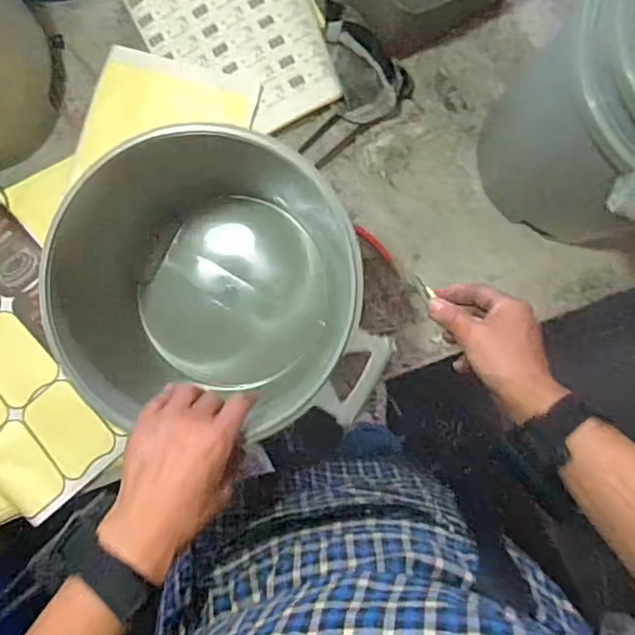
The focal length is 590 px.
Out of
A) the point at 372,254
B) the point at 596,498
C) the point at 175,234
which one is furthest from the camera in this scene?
the point at 372,254

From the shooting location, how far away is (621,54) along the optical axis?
0.426m

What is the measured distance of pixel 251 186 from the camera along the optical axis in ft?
2.048

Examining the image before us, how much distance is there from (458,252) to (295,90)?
0.880 feet

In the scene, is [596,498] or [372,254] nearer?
[596,498]

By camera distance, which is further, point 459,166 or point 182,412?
point 459,166

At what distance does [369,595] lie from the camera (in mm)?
324

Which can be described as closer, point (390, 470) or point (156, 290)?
point (156, 290)

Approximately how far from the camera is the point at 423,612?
0.303 metres

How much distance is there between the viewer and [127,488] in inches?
14.60

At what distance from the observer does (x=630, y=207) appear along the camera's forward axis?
18.32 inches

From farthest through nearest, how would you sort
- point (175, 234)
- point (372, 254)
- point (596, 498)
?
point (372, 254), point (175, 234), point (596, 498)

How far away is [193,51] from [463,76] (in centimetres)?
32.1

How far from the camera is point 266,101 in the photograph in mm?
668

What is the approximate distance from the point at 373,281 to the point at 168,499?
412 millimetres

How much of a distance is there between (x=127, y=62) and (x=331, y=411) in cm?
48.2

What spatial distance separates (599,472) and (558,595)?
4.84 inches

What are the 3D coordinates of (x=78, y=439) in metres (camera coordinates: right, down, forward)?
(-0.285, 0.145, 0.668)

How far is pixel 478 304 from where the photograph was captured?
0.504m

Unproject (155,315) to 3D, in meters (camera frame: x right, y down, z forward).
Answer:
(-0.183, -0.003, 0.639)

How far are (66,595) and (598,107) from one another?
486 mm

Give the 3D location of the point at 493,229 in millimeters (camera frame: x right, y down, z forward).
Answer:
(199, -104, 729)

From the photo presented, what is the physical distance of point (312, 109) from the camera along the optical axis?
0.680 m
